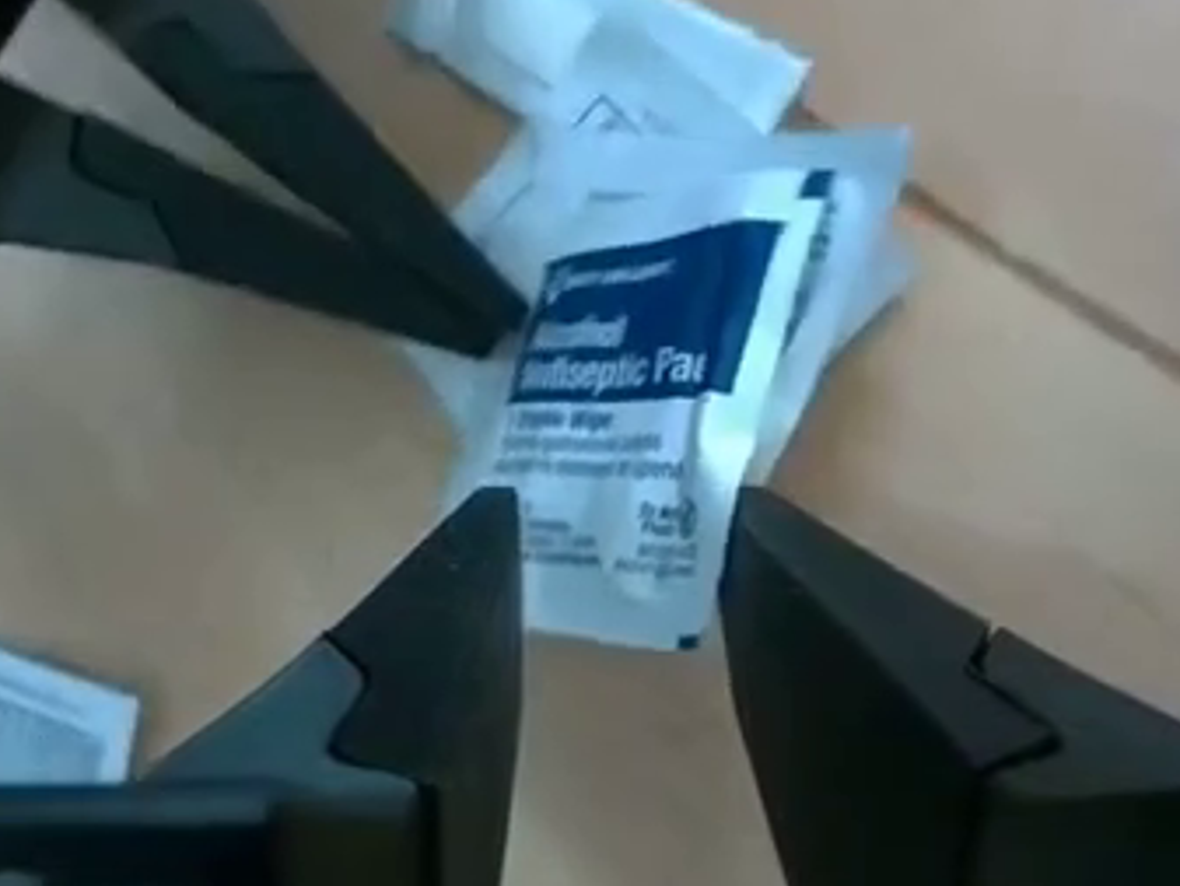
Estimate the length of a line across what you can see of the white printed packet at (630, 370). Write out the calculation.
Real span: about 4.9 cm
Edge pixels: (564, 633), (674, 195)
Span in the image = sqrt((674 - 564)^2 + (633 - 195)^2) = 452 px
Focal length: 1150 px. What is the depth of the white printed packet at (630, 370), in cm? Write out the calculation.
Depth = focal length * real span / span in the image = 1150 * 4.9 / 452 = 12.5 cm
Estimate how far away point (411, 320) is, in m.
0.134
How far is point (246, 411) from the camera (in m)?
0.162
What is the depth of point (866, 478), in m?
0.120
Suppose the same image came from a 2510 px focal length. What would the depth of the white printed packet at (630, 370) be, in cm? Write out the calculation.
Depth = focal length * real span / span in the image = 2510 * 4.9 / 452 = 27.2 cm
